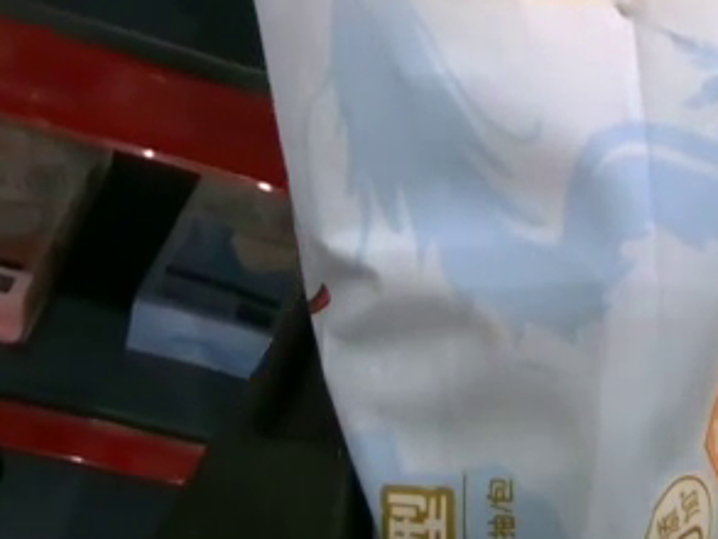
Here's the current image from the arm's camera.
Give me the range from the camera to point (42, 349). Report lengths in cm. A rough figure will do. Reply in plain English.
Point (42, 349) has a depth from the camera of 70 centimetres.
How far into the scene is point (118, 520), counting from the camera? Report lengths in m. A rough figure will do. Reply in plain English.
The range from the camera to point (118, 520) is 1.02 metres.
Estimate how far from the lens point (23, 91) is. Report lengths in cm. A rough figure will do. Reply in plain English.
The distance between the lens and point (23, 91) is 34 centimetres.
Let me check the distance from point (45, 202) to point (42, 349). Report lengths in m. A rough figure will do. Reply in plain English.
The real-world distance between point (45, 202) and point (42, 349) is approximately 0.12 metres.
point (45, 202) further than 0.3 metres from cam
Yep.
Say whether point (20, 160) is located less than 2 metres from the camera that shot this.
Yep.
